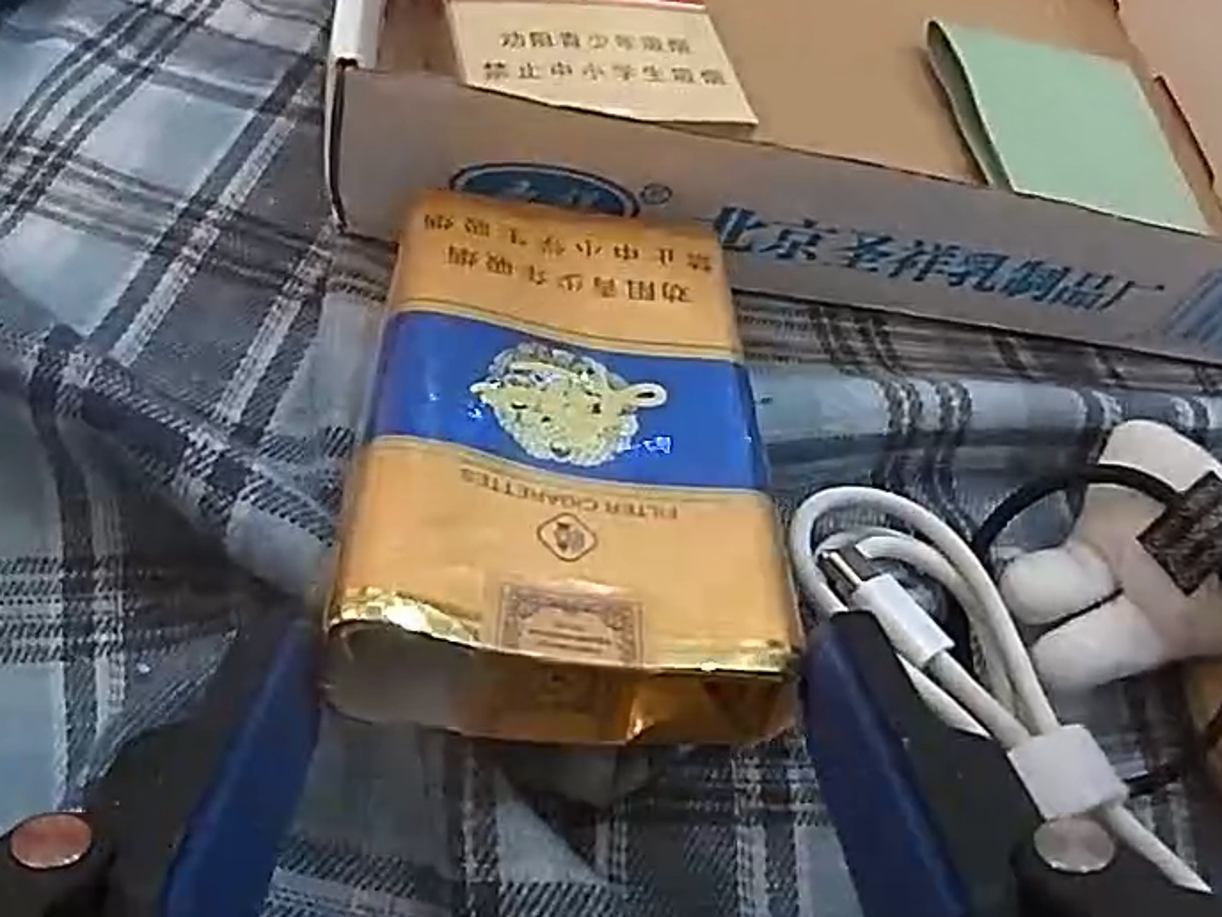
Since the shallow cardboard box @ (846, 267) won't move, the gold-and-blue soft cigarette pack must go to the right in the image to meet it.
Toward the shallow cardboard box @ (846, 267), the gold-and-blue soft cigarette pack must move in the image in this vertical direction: up.
